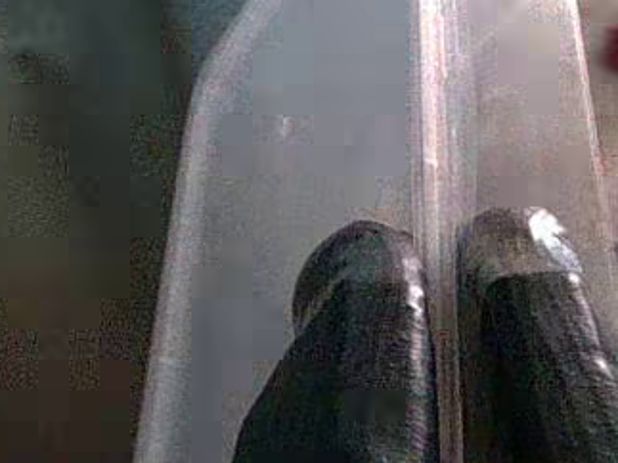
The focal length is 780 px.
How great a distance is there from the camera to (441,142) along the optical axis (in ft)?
0.319

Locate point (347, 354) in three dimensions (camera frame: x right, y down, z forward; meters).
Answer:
(0.003, 0.011, 0.068)

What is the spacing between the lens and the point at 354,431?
0.062 metres

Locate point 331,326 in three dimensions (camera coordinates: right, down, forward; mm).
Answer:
(2, 9, 72)

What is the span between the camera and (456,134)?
0.099m

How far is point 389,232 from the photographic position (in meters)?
0.085

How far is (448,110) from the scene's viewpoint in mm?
100

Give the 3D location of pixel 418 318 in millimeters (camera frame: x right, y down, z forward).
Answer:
(10, 8, 73)

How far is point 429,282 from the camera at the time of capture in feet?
0.279

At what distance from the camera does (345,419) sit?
6.3cm

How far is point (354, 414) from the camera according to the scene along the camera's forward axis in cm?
6.3

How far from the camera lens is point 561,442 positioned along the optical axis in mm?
60
